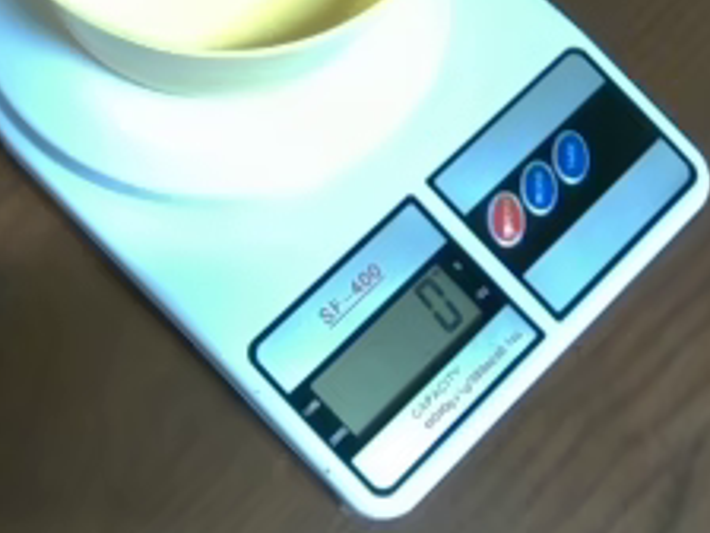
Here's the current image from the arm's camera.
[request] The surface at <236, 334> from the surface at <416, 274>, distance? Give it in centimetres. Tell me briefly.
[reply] As the crow flies, the surface at <236, 334> to the surface at <416, 274> is 5.4 centimetres.
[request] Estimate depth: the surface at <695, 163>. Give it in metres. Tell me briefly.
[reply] The camera sees the surface at <695, 163> at a depth of 0.326 metres.
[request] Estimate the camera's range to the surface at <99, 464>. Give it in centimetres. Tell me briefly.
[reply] Looking through the camera, the surface at <99, 464> is about 28.1 centimetres away.
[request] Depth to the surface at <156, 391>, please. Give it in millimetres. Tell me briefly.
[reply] The surface at <156, 391> has a depth from the camera of 291 millimetres.
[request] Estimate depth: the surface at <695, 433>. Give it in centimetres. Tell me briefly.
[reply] From where the picture was taken, the surface at <695, 433> is about 31.3 centimetres away.
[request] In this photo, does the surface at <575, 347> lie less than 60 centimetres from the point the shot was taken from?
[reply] Yep.
